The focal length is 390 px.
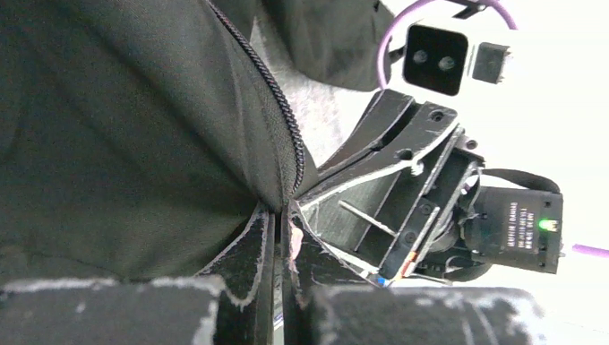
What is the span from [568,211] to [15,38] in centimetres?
35.6

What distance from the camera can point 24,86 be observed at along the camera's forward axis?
211 millimetres

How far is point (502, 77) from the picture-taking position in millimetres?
235

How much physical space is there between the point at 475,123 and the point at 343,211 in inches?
25.36

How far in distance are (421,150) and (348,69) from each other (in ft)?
0.891

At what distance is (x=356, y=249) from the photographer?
22.2 centimetres

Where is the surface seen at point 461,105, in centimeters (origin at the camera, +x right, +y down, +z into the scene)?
(9.9, -4.3, 24.9)

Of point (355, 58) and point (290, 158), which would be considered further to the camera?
point (355, 58)

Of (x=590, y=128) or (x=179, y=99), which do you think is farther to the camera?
(x=590, y=128)

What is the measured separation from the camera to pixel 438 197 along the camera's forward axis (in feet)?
0.752

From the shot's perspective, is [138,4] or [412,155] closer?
[138,4]

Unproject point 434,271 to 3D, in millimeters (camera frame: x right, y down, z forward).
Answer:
(108, 83, 331)

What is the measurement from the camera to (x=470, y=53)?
0.233m

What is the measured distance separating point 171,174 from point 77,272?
0.131 meters

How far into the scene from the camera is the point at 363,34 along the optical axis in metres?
0.501

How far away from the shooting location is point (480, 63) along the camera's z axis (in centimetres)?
23.4

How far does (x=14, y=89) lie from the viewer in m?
0.211

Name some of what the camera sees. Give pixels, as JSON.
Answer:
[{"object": "zipper teeth", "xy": [285, 106]}]
